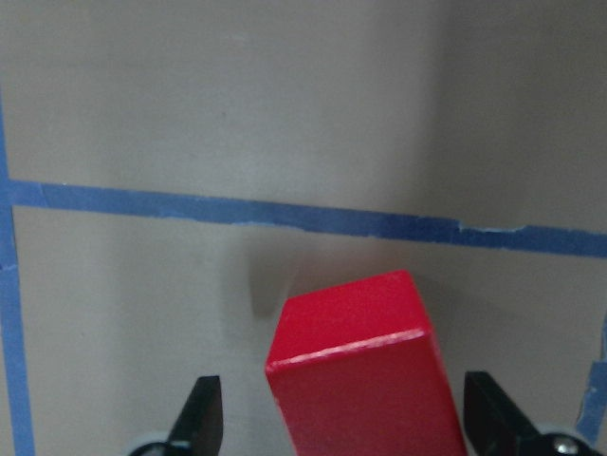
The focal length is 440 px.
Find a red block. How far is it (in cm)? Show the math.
Position in the image: (355, 370)
Edges: (276, 402), (440, 360)
Span in the image = sqrt((440 - 276)^2 + (402 - 360)^2) = 169 px
Physical span: about 4.6 cm
Depth = focal length * physical span / span in the image = 440 * 4.6 / 169 = 12.0 cm
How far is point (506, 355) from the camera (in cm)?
16.7
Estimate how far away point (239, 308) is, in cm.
17.1
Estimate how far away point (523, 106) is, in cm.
14.3
